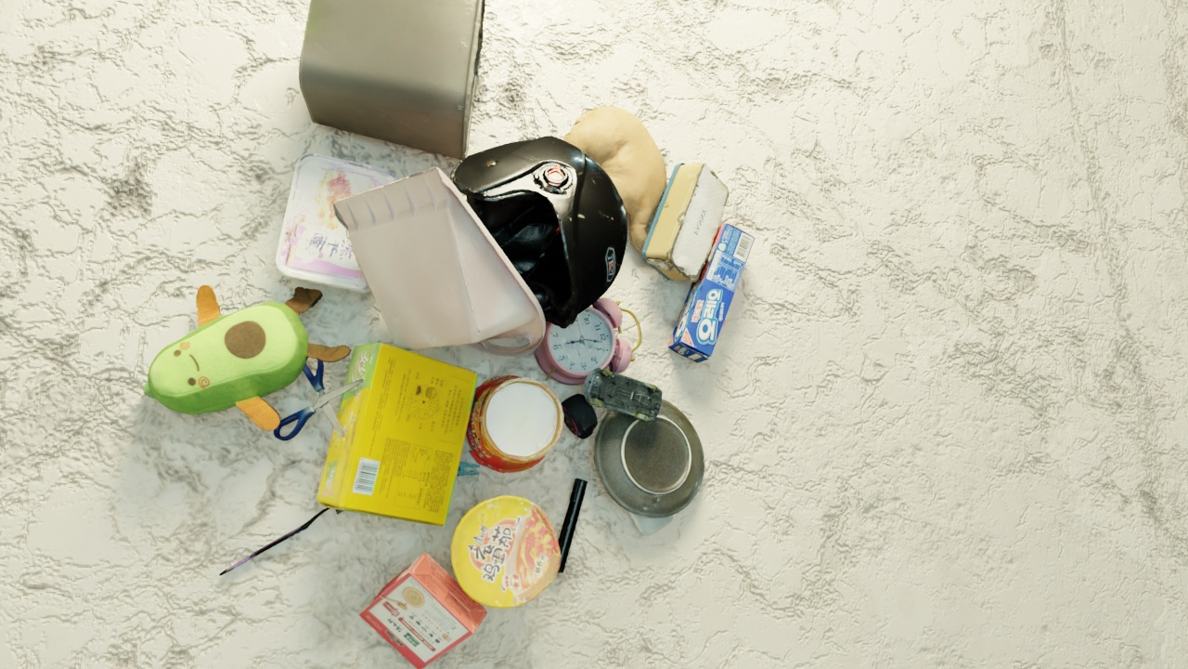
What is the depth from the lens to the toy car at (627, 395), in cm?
119.4
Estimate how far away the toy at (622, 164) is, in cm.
127.1
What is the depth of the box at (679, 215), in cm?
127.6
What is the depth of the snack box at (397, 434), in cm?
109.9
